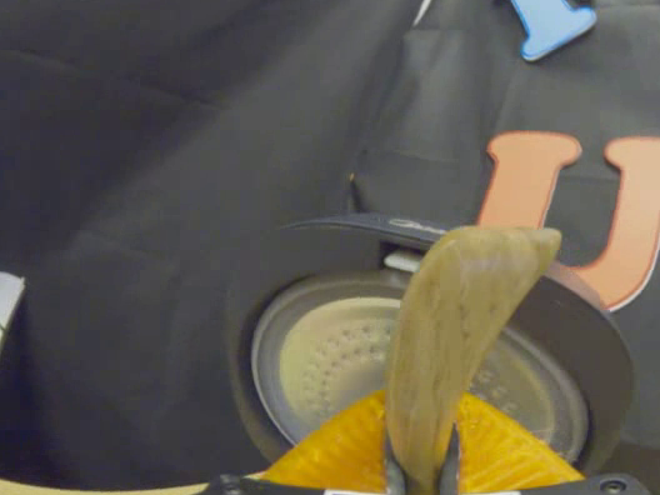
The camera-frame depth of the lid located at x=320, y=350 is 0.19 m.
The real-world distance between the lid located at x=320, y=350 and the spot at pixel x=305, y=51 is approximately 0.83 m.
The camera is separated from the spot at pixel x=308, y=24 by 0.81 m.
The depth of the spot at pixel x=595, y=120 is 0.53 m.
